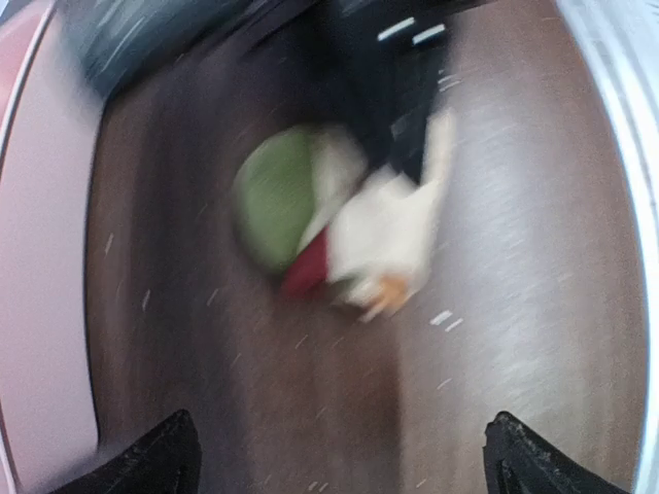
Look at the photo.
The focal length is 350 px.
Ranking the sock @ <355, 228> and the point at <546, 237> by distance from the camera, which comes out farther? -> point at <546, 237>
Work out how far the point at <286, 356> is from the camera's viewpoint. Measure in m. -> 0.167
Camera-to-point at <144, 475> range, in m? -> 0.063
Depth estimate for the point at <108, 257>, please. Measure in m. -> 0.187
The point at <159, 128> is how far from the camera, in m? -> 0.193
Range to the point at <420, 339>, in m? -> 0.159
